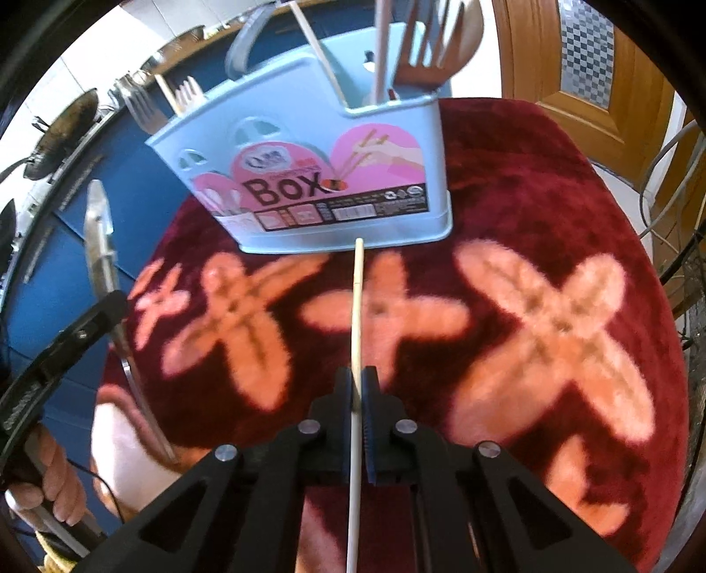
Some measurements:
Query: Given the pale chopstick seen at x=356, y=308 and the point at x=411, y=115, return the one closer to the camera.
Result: point at x=411, y=115
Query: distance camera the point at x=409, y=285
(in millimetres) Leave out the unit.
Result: 171
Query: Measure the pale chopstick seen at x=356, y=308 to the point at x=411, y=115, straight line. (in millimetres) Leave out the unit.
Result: 104
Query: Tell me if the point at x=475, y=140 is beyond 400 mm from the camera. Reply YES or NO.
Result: NO
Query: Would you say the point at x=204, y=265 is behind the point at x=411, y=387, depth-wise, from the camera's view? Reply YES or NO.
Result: YES
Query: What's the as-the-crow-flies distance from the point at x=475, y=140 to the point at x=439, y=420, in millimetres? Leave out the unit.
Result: 271
